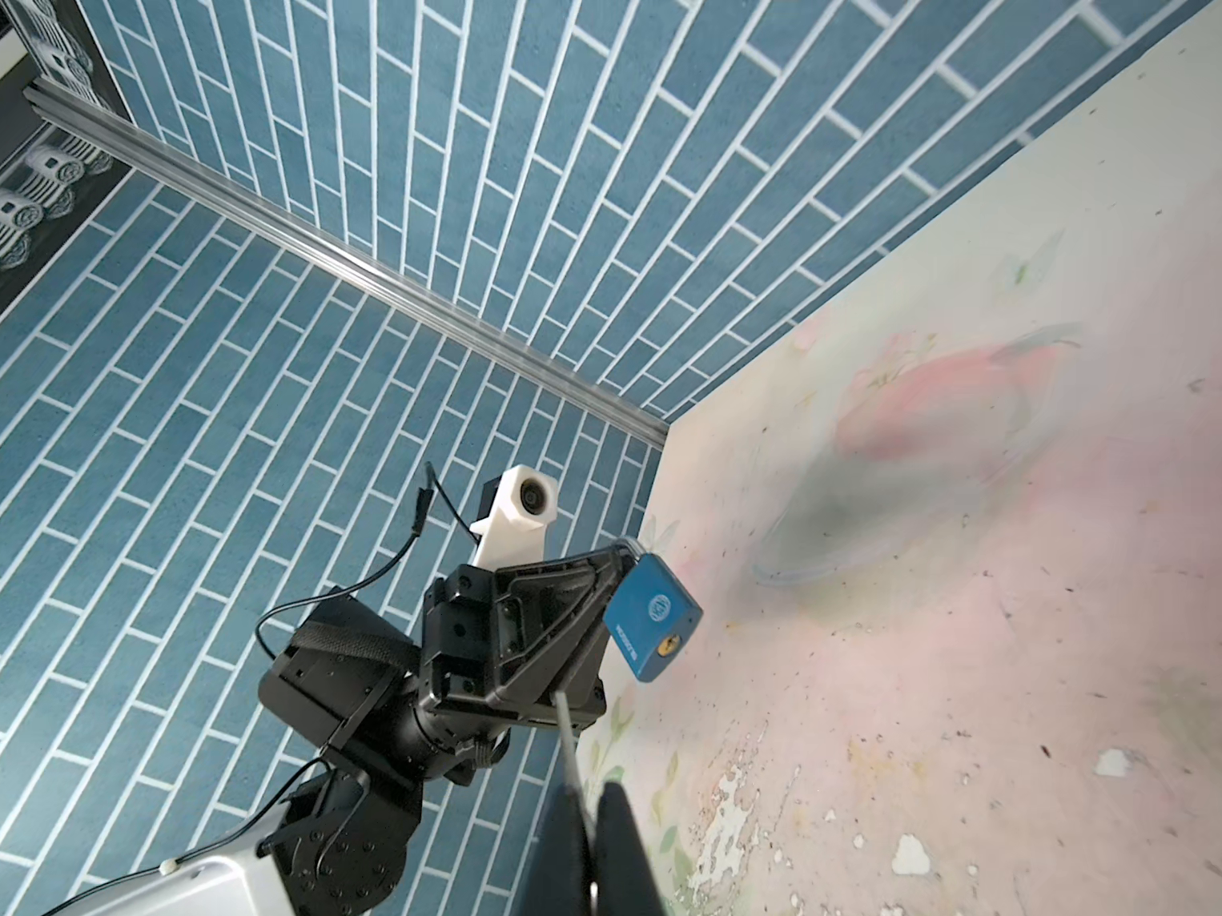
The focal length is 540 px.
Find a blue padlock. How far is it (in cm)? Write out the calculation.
Location: (652, 615)
Opposite edges: (619, 649), (679, 583)
Size in the image = √((679 − 619)² + (649 − 583)²) = 89 px
Real size ≈ 3.3 cm
Distance = focal length × real size ÷ size in the image = 540 × 3.3 ÷ 89 = 20.0 cm
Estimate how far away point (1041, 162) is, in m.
0.379
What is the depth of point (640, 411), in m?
0.896
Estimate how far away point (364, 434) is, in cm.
75.4
